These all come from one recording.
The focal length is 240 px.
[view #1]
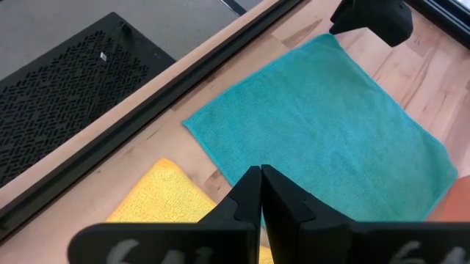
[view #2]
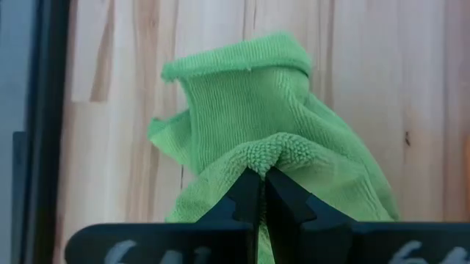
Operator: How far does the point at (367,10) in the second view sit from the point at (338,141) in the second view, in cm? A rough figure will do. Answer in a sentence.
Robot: The estimated distance from the point at (367,10) in the second view to the point at (338,141) in the second view is 12 cm.
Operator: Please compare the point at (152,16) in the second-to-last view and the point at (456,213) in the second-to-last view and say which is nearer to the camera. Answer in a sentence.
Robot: Looking at the point at (152,16) in the second-to-last view and the point at (456,213) in the second-to-last view, what sits nearer the lens is the point at (456,213) in the second-to-last view.
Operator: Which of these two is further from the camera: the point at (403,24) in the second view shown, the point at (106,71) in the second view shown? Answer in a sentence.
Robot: Comparing the point at (403,24) in the second view shown with the point at (106,71) in the second view shown, the object at greater depth is the point at (106,71) in the second view shown.
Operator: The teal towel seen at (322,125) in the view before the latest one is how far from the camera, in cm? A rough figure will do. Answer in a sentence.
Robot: Measured from the camera, the teal towel seen at (322,125) in the view before the latest one is 33 cm away.
